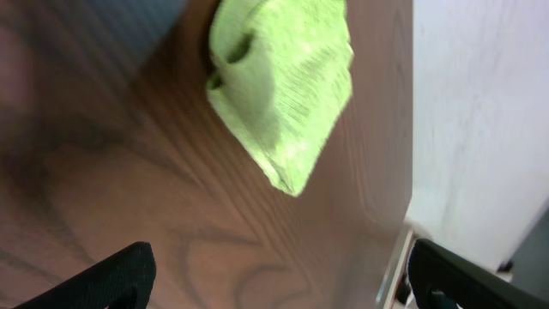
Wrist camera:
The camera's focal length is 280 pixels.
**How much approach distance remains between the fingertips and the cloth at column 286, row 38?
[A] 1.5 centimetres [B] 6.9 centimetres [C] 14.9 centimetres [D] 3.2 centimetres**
C

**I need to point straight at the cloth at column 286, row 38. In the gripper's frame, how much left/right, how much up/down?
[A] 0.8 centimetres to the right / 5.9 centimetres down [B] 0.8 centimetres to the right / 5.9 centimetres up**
B

